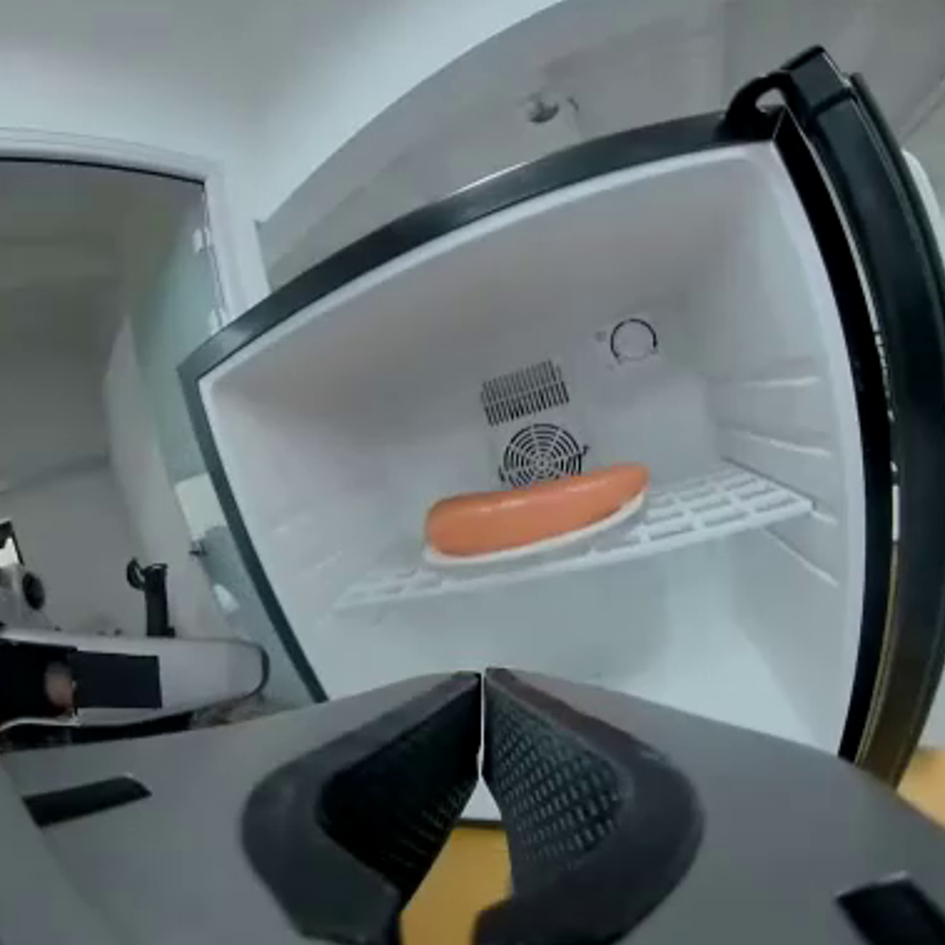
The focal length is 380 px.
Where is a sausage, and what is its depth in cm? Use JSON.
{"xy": [487, 519], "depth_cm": 26.9}
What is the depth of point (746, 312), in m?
0.200
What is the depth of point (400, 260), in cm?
17.4
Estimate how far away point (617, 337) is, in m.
0.342
